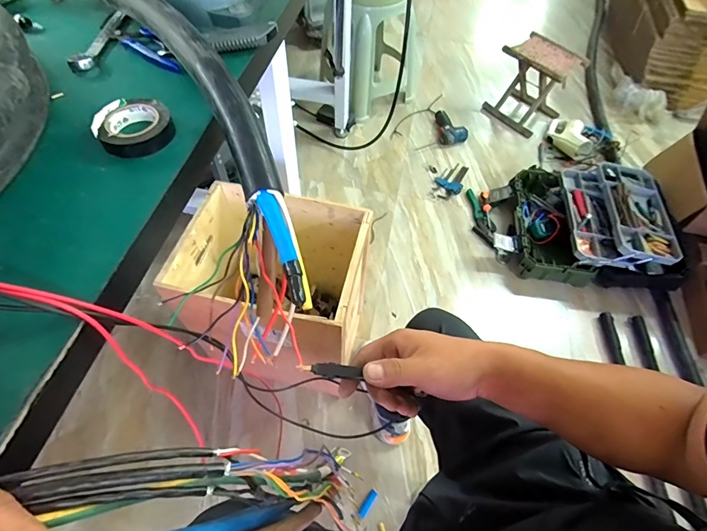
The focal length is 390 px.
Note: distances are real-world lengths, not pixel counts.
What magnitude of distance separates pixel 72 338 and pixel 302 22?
7.775 feet

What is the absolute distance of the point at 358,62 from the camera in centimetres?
166.0

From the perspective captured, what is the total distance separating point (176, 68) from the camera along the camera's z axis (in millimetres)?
474

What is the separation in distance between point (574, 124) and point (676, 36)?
0.610 metres

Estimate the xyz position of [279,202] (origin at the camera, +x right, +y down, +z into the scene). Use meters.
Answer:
(-0.074, -0.063, 0.388)

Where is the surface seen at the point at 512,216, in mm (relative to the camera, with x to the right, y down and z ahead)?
(591, -181, 1451)

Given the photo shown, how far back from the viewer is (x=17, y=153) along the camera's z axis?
1.189 feet

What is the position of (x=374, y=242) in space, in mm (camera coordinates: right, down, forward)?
(76, -83, 1402)

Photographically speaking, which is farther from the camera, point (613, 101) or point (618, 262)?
point (613, 101)

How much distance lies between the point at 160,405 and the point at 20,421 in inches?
37.64

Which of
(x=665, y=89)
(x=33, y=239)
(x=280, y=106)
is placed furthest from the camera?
(x=665, y=89)

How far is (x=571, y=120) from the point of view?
1845 millimetres

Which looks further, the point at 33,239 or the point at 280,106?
the point at 280,106

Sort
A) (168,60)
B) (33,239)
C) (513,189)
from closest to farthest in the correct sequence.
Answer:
(33,239)
(168,60)
(513,189)

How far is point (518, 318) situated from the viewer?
1304mm

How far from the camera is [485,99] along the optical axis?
6.518 ft

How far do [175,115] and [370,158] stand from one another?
4.292ft

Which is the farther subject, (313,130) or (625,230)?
(313,130)

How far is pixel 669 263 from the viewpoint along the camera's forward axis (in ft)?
3.972

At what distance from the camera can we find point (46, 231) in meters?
0.339

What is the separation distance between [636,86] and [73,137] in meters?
2.409

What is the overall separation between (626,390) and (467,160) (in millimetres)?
1492

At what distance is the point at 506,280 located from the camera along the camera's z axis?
4.451 ft
